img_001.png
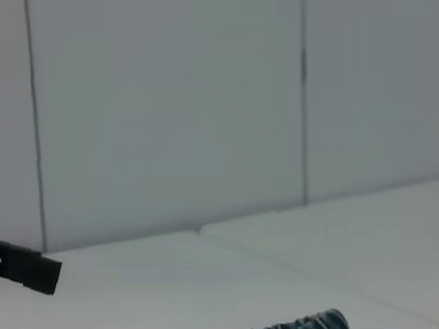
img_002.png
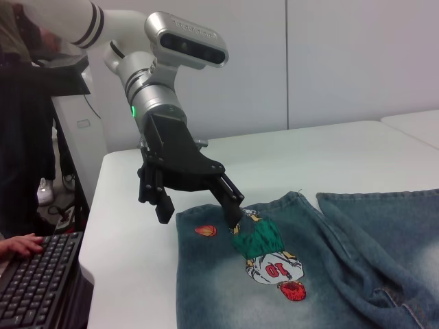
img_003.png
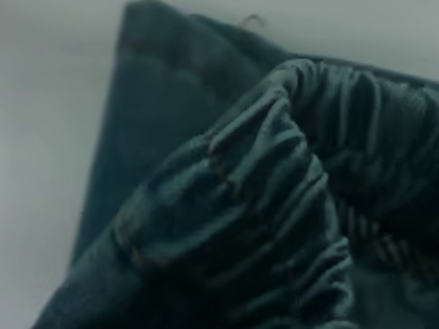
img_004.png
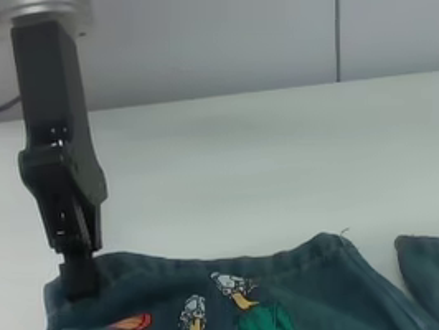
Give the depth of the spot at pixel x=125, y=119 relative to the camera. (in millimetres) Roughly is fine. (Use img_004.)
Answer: Approx. 843 mm
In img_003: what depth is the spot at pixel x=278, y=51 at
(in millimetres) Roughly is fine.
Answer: Approx. 291 mm
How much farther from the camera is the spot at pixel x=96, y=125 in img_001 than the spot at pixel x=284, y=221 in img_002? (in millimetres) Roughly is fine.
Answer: 354 mm
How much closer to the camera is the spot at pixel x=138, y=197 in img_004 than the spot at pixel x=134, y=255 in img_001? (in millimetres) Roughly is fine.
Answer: 196 mm
